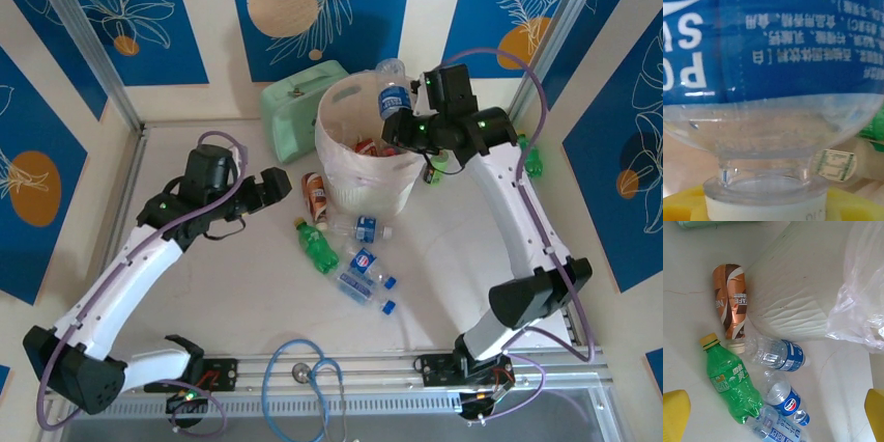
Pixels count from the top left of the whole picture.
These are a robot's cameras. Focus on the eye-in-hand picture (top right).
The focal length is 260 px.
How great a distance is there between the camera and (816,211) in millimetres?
62

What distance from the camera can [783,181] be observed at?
6.5 centimetres

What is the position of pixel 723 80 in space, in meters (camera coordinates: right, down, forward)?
(-0.012, -0.007, 0.060)

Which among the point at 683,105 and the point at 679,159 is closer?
the point at 683,105

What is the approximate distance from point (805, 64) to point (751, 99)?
0.015m

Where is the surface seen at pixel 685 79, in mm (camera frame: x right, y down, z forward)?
(-21, -7, 62)

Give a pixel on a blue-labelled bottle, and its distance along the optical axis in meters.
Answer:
(763, 40), 0.059 meters

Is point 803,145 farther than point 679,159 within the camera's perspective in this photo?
No

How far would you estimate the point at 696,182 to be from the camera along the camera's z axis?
0.553 ft

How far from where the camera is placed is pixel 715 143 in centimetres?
6.9

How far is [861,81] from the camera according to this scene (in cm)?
7.0

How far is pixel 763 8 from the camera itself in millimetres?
59

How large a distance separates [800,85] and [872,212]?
3.9 centimetres

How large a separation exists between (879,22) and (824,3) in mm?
22

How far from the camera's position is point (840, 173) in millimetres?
251

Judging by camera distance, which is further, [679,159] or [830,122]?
[679,159]

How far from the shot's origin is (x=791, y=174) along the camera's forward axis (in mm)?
67
